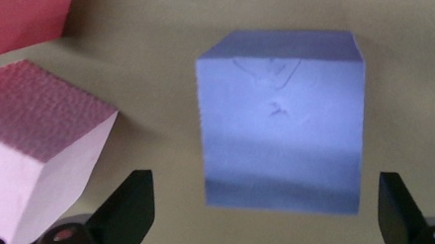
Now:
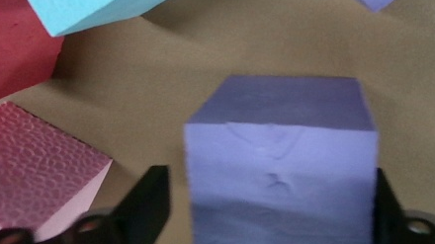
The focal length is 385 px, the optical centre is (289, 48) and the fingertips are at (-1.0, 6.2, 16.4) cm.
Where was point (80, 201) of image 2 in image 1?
[90, 140]
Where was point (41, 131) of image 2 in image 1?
[53, 84]
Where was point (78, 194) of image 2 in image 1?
[88, 134]
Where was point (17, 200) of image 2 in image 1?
[34, 134]
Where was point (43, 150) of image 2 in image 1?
[56, 99]
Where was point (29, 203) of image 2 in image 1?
[44, 137]
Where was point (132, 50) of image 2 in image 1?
[133, 9]
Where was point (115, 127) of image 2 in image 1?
[120, 81]
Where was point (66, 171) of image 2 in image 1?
[77, 116]
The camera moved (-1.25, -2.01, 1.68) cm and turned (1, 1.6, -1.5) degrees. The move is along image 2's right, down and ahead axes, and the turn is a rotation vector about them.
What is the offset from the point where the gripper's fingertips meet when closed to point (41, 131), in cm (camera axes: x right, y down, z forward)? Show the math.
Match in image 1: (53, 84)
Lens distortion: small
Without the rotation = (53, 84) rotated by (-1, -1.6, 1.5) degrees = (37, 85)
Disparity in y = 85 - 131 = -46 px
Pixels from centre = 85 - 48 = 37 px
Depth = (focal length × move down - pixels from centre × move ahead) / disparity = (385 × (-2.01) - 37 × 1.68) / (-46) = (-773.85 - 62.16) / (-46) = -836.01 / (-46) = 18.2 cm
Right of the camera ≈ -11.9 cm
Down from the camera ≈ 4.0 cm
Offset = (right, down, depth) - fingertips = (-11.9, 4.0, 18.2) - (-1.0, 6.2, 16.4) = (-10.9, -2.2, 1.8) cm
Between the fingers? no
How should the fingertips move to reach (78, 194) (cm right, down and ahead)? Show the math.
Match in image 1: (88, 134)
Lens distortion: small
Without the rotation = (88, 134) rotated by (-1, -1.6, 1.5) degrees = (71, 137)
Disparity in y = 137 - 194 = -57 px
Pixels from centre = 137 - 48 = 89 px
Depth = (focal length × move down - pixels from centre × move ahead) / disparity = (385 × (-2.01) - 89 × 1.68) / (-57) = (-773.85 - 149.52) / (-57) = -923.37 / (-57) = 16.2 cm
Right of the camera = (x - centre x) × depth / focal length = (78 - 289) × 16.2 / 385 = -8.9 cm
Down from the camera = (y - centre y) × depth / focal length = (194 - 48) × 16.2 / 385 = 6.1 cm
Offset = (right, down, depth) - fingertips = (-8.9, 6.1, 16.2) - (-1.0, 6.2, 16.4) = (-7.9, -0.1, -0.2) cm
Between the fingers? no
